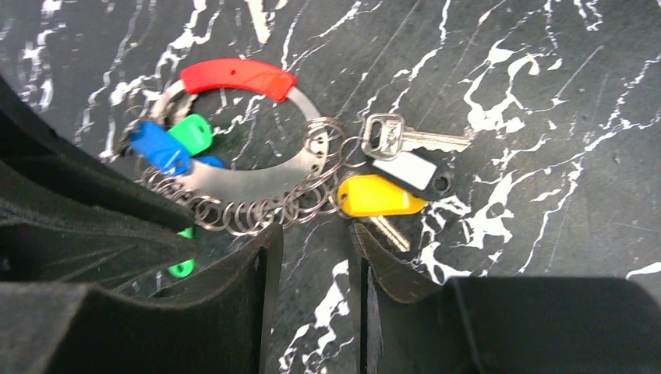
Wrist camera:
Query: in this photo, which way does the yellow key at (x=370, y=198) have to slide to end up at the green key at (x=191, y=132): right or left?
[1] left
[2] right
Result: 1
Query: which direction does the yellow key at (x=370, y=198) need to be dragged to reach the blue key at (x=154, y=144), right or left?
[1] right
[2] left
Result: 2
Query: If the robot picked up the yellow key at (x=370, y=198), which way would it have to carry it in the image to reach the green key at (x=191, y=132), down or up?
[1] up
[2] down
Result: 1
